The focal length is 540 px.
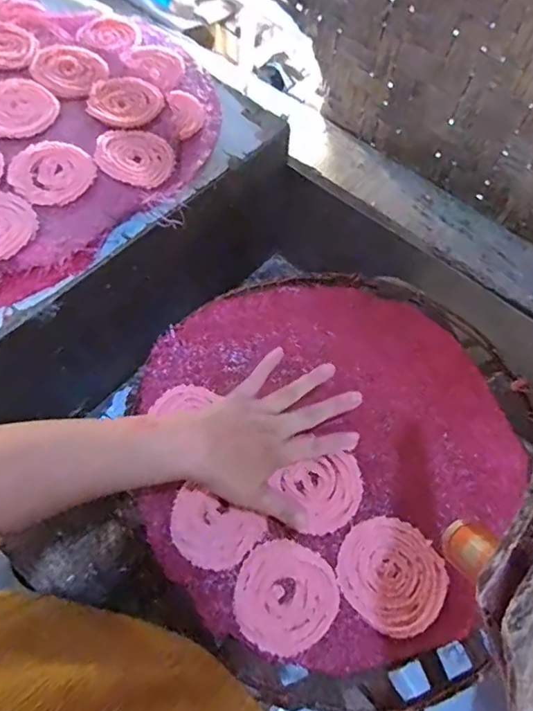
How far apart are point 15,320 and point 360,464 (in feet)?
1.115

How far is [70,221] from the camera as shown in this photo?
544 millimetres

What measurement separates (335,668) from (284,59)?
3.012 ft

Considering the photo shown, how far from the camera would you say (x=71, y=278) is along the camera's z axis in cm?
52.3

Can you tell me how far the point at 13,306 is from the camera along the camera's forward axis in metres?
0.501

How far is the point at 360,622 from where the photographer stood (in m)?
0.409

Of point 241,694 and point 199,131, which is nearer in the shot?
point 241,694

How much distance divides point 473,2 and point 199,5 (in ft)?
1.901

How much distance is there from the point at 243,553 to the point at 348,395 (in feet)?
0.515

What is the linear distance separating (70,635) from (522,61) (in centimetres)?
69.8

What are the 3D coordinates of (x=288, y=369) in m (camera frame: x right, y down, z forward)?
(0.022, 0.014, 0.526)

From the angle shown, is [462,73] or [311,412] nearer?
[311,412]

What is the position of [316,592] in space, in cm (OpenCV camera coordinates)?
(3.9, 18.5, 41.9)

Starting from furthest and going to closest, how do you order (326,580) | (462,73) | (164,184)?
(462,73), (164,184), (326,580)

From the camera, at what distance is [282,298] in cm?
56.1

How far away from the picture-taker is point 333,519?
0.450 m

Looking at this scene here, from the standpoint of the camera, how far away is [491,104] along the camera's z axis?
2.159ft

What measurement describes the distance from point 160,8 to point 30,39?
1.463ft

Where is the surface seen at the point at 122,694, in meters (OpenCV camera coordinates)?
(-0.082, 0.192, 0.310)

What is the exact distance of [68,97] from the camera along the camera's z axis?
2.068ft

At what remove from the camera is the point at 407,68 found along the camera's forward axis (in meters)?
0.712

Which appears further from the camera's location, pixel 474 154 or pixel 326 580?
pixel 474 154

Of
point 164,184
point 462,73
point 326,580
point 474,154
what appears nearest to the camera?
point 326,580
